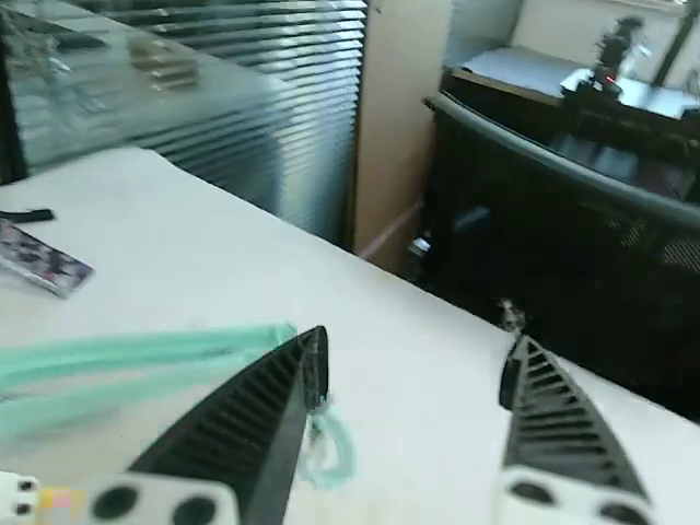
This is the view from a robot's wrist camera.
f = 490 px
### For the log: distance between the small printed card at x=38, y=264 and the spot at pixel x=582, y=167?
About 21.5 in.

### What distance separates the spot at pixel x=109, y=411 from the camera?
About 15.8 in.

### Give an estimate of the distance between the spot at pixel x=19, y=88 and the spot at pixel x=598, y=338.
About 31.3 in.

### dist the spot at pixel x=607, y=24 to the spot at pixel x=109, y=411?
About 67.2 in.

